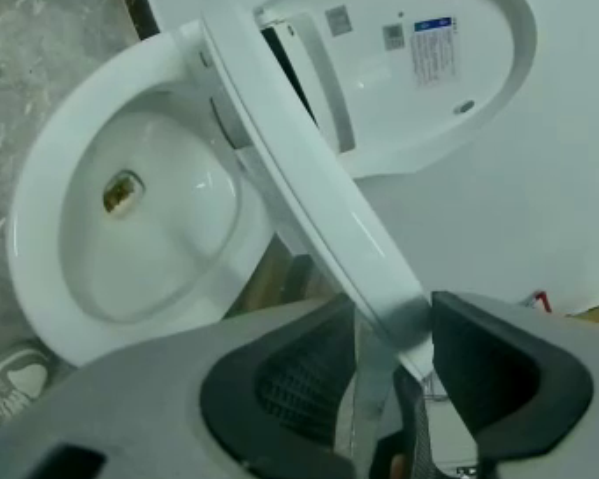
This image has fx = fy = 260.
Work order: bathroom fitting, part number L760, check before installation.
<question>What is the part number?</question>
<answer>The part number is L760.</answer>
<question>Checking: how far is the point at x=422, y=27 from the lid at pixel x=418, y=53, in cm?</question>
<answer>5.4 cm.</answer>
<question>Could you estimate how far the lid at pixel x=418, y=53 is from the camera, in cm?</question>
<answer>39.1 cm.</answer>
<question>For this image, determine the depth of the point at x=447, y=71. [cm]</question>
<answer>40.5 cm.</answer>
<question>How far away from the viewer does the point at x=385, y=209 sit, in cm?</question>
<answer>82.7 cm.</answer>
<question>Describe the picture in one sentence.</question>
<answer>A gripper with dark fingertips grips a long white piece beside a white toilet bowl, with another white part bearing stickers at the top.</answer>
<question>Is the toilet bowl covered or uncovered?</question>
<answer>The toilet bowl is uncovered.</answer>
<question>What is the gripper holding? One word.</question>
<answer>Lid</answer>
